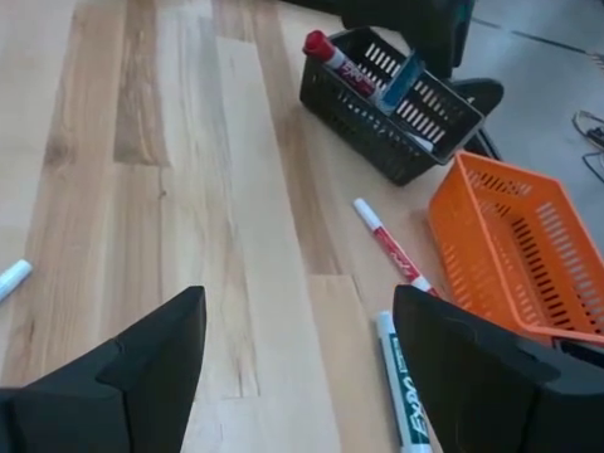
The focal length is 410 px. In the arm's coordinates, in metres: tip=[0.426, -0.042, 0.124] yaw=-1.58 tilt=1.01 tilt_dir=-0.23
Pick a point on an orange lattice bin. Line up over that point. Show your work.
Orange lattice bin: pixel (529, 276)
Where the gripper would land: (192, 406)
Gap right in the picture ≈ 0.280 m
Gap up in the picture ≈ 0.123 m
Picture right, in the arm's axes = (cos(yaw), sin(yaw)) = (cos(-1.58), sin(-1.58)) = (-0.009, -1.000)
Picture up, in the arm's axes = (-sin(yaw), cos(yaw)) = (1.000, -0.009)
Move = gap right × picture right + gap up × picture up = 0.280 × (-0.009, -1.000) + 0.123 × (1.000, -0.009) = (0.120, -0.281) m
New position = tip + move = (0.426, -0.042) + (0.120, -0.281) = (0.546, -0.323) m
Length of the move = √(0.120² + (-0.281)²) = 0.306 m
Lined up already (within 0.02 m)? 0.306 ≥ 0.02, so no
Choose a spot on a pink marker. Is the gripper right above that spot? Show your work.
Pink marker: pixel (398, 256)
Where the gripper would land: (192, 406)
Gap right in the picture ≈ 0.146 m
Gap up in the picture ≈ 0.116 m
Picture right, in the arm's axes = (cos(yaw), sin(yaw)) = (cos(-1.58), sin(-1.58)) = (-0.009, -1.000)
Picture up, in the arm's axes = (-sin(yaw), cos(yaw)) = (1.000, -0.009)
Move = gap right × picture right + gap up × picture up = 0.146 × (-0.009, -1.000) + 0.116 × (1.000, -0.009) = (0.115, -0.147) m
New position = tip + move = (0.426, -0.042) + (0.115, -0.147) = (0.541, -0.189) m
Length of the move = √(0.115² + (-0.147)²) = 0.187 m
Lined up (within 0.02 m)? 0.187 ≥ 0.02, so no
